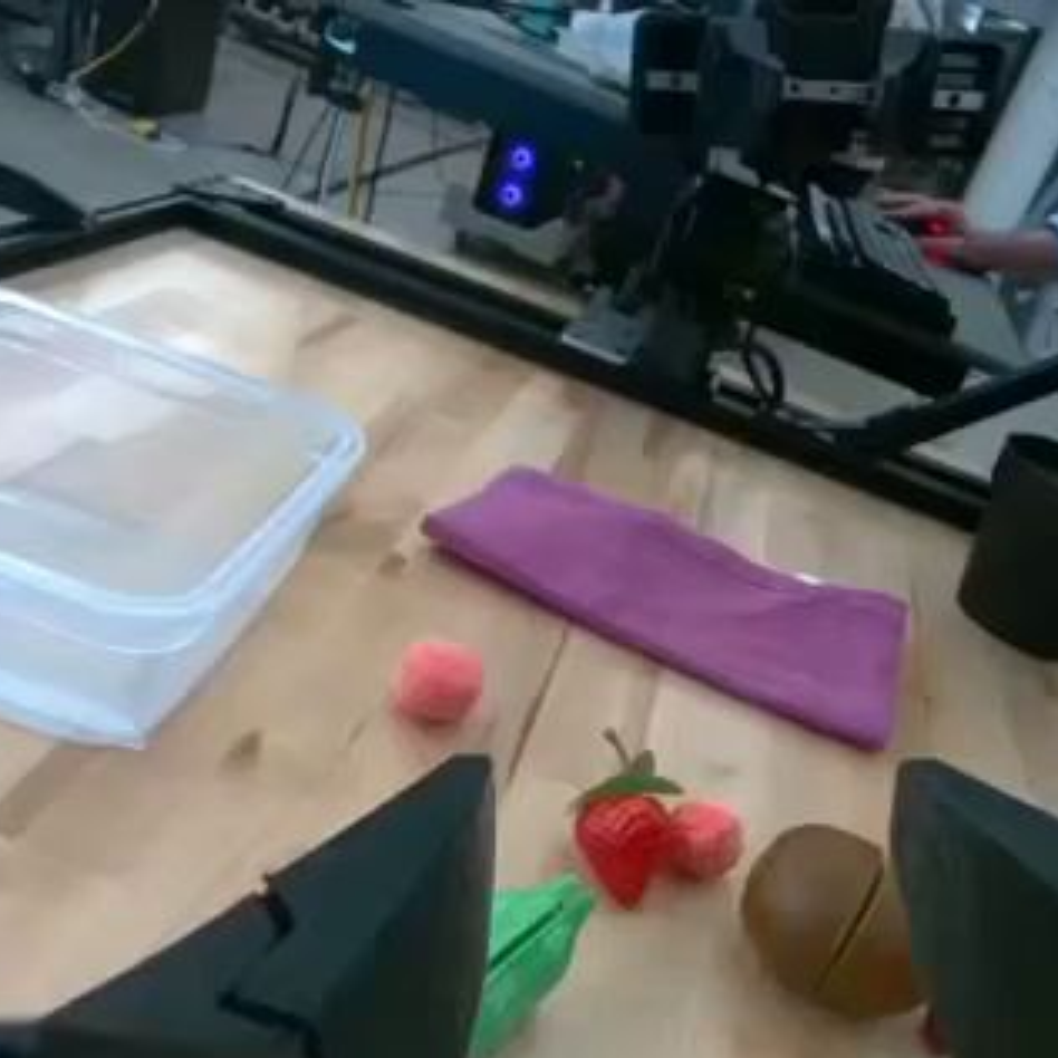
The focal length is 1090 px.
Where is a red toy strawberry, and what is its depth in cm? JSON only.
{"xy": [624, 821], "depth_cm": 35.7}
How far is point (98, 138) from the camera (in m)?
3.618
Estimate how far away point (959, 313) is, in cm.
111.9
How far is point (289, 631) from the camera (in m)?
0.422
